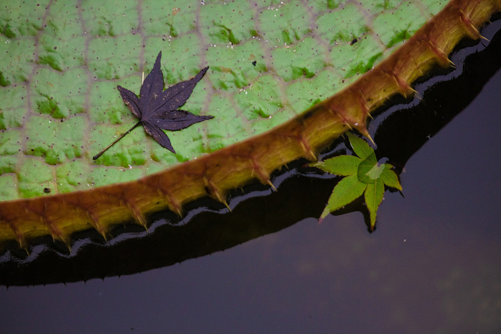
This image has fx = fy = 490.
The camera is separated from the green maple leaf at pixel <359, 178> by 33.3 centimetres.
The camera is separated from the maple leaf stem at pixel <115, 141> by 30.0 centimetres.
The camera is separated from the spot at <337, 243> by 33.7 centimetres.
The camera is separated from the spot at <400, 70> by 30.6 centimetres.
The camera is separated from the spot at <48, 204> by 29.6 centimetres.
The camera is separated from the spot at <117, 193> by 29.8 centimetres.
